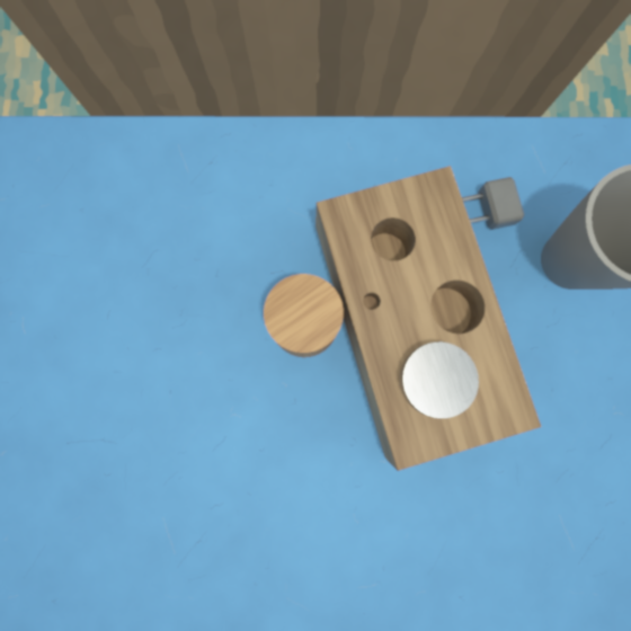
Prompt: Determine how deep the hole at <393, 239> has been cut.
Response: 1.4 inches

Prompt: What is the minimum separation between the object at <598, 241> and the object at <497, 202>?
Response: 1.0 inches

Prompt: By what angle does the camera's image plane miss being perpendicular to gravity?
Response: 8°

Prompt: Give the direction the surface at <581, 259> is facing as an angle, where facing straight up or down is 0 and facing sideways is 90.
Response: 81°

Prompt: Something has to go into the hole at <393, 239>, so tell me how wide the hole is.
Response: 1.3 inches

